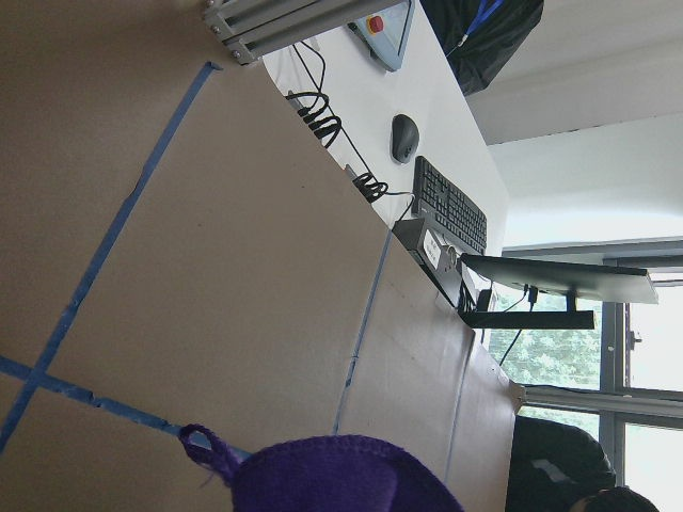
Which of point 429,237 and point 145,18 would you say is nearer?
point 145,18

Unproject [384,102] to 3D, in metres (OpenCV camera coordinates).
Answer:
(0.089, -0.326, 1.037)

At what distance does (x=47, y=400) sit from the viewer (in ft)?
1.231

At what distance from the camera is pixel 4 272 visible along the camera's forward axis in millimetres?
356

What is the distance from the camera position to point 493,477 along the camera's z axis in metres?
1.180

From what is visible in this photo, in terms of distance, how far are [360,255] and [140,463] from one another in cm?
41.3

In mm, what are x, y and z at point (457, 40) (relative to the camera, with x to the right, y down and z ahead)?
(340, -646, 1462)

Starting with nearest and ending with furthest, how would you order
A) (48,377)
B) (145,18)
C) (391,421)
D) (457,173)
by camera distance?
1. (48,377)
2. (145,18)
3. (391,421)
4. (457,173)

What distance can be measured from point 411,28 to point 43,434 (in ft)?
3.647

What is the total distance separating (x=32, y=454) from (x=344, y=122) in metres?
0.711

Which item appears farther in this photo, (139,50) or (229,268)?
(229,268)

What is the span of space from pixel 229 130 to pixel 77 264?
22.1 centimetres

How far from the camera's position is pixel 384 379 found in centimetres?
78.5

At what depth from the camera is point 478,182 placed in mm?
1496

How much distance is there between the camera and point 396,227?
103.2 centimetres

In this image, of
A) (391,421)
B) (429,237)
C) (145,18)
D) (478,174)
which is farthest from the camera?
(478,174)

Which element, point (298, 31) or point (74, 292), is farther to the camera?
point (298, 31)

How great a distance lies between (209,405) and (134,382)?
0.090m

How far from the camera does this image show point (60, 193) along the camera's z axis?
39.0 centimetres

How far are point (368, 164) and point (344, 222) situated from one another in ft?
0.970

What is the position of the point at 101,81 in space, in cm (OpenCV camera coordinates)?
(-20.5, -15.2, 42.3)

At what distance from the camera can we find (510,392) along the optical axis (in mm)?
1319

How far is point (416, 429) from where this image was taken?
34.09 inches
